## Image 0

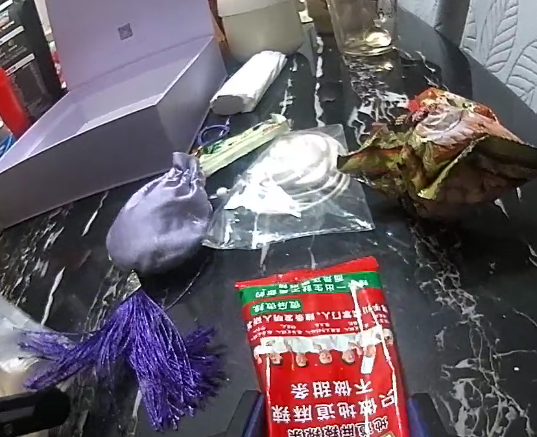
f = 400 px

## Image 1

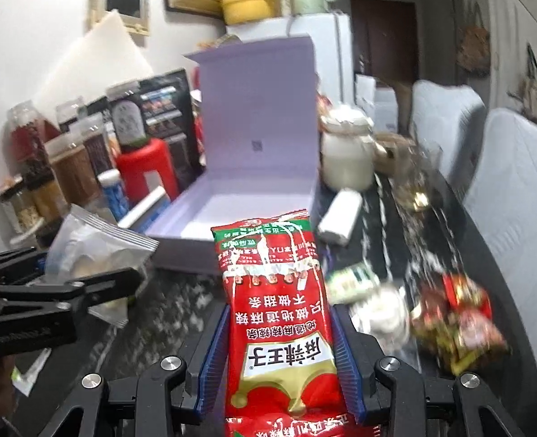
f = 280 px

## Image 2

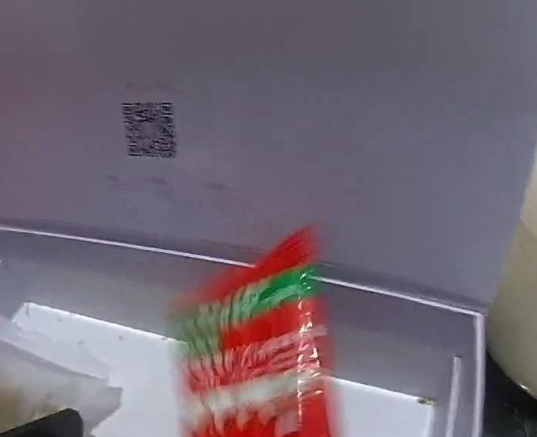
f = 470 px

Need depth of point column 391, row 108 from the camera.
116 millimeters.
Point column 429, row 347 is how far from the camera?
145 millimeters.
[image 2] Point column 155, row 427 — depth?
164 millimeters.
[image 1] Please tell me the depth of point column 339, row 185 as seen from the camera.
488 millimeters.
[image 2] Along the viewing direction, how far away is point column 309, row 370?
113 millimeters.
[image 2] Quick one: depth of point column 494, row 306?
156 millimeters.
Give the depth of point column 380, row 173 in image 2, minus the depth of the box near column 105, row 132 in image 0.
-168 millimeters.
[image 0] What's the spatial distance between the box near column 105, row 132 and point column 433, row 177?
244 millimeters.
